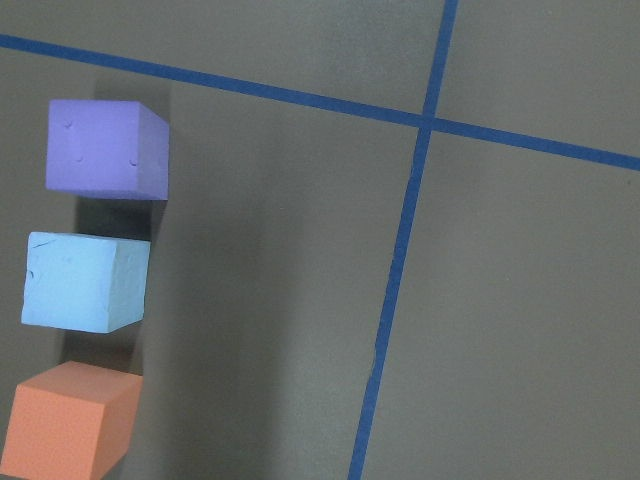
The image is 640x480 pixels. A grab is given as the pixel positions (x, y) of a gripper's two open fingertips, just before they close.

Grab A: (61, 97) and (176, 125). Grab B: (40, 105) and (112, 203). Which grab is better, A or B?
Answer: A

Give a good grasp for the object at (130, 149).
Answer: [[108, 215], [120, 93]]

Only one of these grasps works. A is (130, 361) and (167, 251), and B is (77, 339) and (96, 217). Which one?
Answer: B

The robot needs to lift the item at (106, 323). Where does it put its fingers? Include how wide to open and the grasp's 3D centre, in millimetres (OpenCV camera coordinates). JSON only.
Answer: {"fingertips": [[56, 227], [133, 326]], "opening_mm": 90, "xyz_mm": [-161, 28, 330]}

